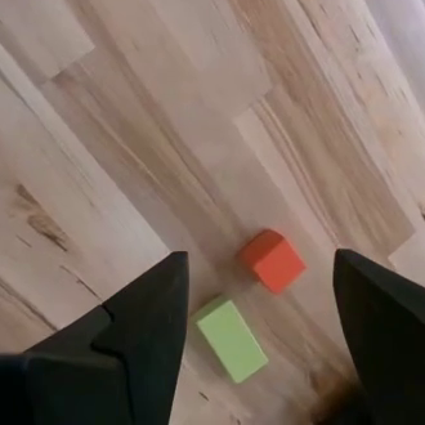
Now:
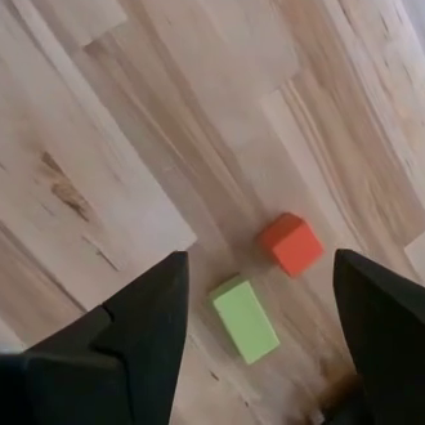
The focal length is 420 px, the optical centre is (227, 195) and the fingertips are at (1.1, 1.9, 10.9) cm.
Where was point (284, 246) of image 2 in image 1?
[265, 262]
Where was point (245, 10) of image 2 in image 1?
[213, 32]
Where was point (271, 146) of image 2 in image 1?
[247, 164]
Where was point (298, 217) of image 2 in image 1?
[278, 232]
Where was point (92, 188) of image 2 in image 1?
[68, 218]
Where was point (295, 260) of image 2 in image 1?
[277, 277]
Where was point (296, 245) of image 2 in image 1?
[278, 261]
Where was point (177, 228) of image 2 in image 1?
[157, 252]
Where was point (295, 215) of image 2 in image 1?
[275, 231]
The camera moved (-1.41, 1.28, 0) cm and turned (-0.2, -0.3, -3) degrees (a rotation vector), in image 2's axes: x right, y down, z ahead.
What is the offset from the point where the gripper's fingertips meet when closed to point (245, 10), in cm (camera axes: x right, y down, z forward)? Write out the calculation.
In image 1: (213, 32)
Lens distortion: small
Without the rotation = (213, 32) rotated by (0.2, 0.3, 3) degrees = (224, 30)
Parallax in x = 224 - 245 = -21 px
Pixels from centre = 224 - 227 = -3 px
Depth = (focal length * move right - pixels from centre * move ahead) / parallax = (420 * (-1.41) - (-3) * 0) / (-21) = (-592.2 - 0) / (-21) = -592.2 / (-21) = 28.2 cm
Right of the camera = (x - centre x) * depth / focal length = (245 - 227) * 28.2 / 420 = 1.2 cm
Down from the camera = (y - centre y) * depth / focal length = (10 - 195) * 28.2 / 420 = -12.4 cm
Offset = (right, down, depth) - fingertips = (1.2, -12.4, 28.2) - (1.1, 1.9, 10.9) = (0.1, -14.3, 17.3) cm
Between the fingers? no
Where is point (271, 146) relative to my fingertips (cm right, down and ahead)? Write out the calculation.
In image 1: (247, 164)
Lens distortion: small
Without the rotation = (247, 164) rotated by (0.2, 0.3, 3) degrees = (251, 164)
Parallax in x = 251 - 271 = -20 px
Pixels from centre = 251 - 227 = 24 px
Depth = (focal length * move right - pixels from centre * move ahead) / parallax = (420 * (-1.41) - 24 * 0) / (-20) = (-592.2 - 0) / (-20) = -592.2 / (-20) = 29.6 cm
Right of the camera = (x - centre x) * depth / focal length = (271 - 227) * 29.6 / 420 = 3.1 cm
Down from the camera = (y - centre y) * depth / focal length = (146 - 195) * 29.6 / 420 = -3.5 cm
Offset = (right, down, depth) - fingertips = (3.1, -3.5, 29.6) - (1.1, 1.9, 10.9) = (2.0, -5.4, 18.7) cm
Between the fingers? no
